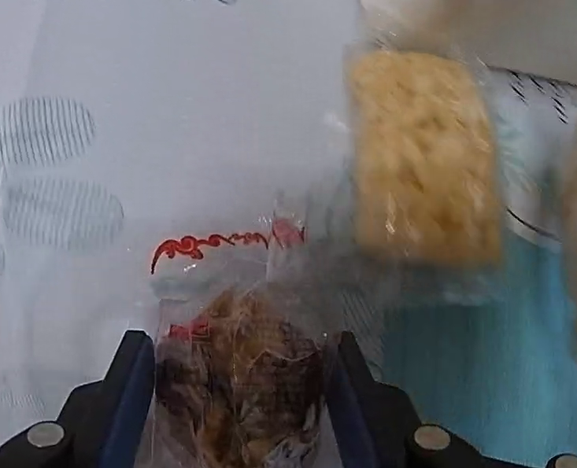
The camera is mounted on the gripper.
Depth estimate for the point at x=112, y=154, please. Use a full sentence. The scene depth at the point at x=112, y=154 is 13.9cm.
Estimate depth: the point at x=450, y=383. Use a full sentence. Seen from the camera, the point at x=450, y=383 lies at a depth of 17.2cm.
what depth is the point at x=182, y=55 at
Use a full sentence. From the viewpoint of this photo, the point at x=182, y=55 is 15.3cm away.
